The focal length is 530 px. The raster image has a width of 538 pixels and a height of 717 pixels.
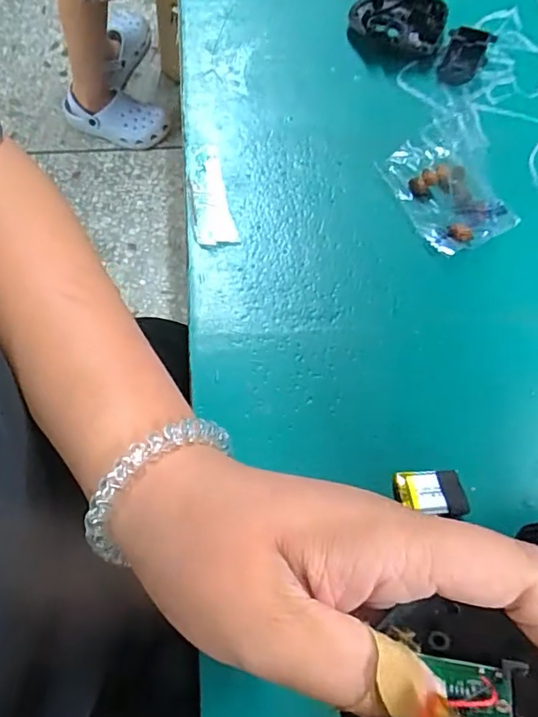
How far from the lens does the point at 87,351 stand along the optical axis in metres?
0.198

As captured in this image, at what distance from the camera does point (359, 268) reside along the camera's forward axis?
12.53 inches

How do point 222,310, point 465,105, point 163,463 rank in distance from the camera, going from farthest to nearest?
1. point 465,105
2. point 222,310
3. point 163,463

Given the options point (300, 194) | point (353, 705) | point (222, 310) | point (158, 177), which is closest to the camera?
point (353, 705)

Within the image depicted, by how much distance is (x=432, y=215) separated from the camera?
1.083 feet

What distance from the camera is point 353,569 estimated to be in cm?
14.4

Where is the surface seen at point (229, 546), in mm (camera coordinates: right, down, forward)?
(-12, 52, 145)

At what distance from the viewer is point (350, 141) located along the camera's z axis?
13.52 inches

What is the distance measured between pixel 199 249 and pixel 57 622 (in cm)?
20.8

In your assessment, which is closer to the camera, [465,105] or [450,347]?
[450,347]

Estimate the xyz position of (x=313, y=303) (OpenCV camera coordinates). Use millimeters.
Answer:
(23, -31, 307)

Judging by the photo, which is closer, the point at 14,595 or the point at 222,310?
the point at 14,595

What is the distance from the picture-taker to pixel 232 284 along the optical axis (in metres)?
0.304

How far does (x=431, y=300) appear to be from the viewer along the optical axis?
1.030 feet

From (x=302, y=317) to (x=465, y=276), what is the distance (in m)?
0.095

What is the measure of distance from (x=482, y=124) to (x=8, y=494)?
0.349 metres

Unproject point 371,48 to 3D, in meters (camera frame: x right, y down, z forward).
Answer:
(0.065, -0.205, 0.367)

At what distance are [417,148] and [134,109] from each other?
3.257 ft

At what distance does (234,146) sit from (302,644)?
0.944 feet

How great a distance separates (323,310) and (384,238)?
6.0cm

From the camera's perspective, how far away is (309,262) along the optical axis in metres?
0.316

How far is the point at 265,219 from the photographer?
32.1 centimetres

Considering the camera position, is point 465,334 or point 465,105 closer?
point 465,334
